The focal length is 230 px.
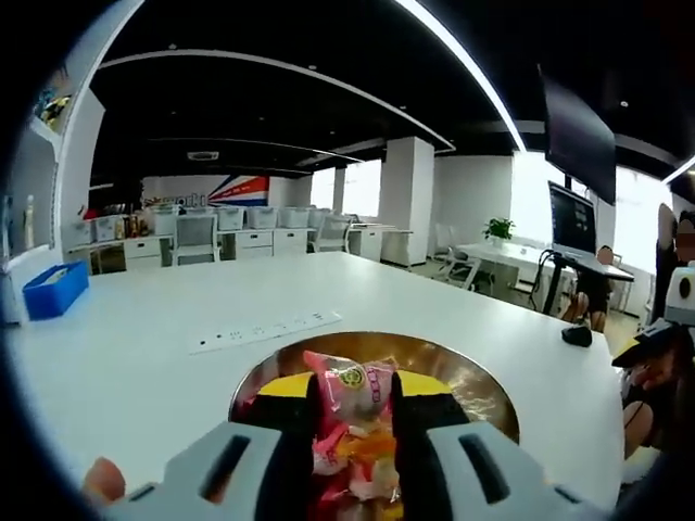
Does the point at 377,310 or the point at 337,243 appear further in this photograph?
the point at 337,243

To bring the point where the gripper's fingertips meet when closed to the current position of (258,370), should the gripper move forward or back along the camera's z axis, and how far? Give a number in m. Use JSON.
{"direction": "forward", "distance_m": 0.031}

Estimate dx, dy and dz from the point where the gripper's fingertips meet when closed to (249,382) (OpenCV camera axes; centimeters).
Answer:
(-7.7, 3.8, 1.6)

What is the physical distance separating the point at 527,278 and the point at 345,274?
4150 millimetres

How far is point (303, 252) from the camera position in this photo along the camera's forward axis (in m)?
2.47

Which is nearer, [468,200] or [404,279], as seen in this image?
[404,279]

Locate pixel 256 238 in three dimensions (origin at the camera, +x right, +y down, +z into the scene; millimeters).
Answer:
(-981, -258, 2111)

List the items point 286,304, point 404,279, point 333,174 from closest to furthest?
point 286,304 → point 404,279 → point 333,174

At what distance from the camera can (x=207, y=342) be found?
0.986 feet

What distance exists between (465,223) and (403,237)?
62.19 inches

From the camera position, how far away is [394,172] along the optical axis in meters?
4.17

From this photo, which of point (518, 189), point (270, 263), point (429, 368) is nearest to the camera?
point (429, 368)

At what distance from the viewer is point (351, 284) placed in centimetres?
66.1

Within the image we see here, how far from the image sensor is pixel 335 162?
5961 mm

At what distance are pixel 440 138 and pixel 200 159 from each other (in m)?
6.05

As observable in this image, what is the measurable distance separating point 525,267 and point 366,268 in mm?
1468

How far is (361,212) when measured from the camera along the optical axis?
5.69 meters

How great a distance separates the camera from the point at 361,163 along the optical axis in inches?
221.34

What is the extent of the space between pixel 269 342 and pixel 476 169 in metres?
5.02

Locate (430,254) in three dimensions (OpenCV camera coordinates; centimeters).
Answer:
(158.9, -20.8, 469.7)

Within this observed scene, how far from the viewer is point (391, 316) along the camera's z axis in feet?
1.55

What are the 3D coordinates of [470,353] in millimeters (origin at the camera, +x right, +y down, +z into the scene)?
(195, 151, 333)

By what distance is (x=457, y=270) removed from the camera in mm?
2293

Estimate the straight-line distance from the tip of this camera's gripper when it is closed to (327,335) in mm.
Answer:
97

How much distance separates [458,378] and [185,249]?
7.356ft

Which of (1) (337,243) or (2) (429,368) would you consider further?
(1) (337,243)

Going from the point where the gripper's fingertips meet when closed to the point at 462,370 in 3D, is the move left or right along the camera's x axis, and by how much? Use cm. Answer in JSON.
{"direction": "right", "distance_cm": 10.0}
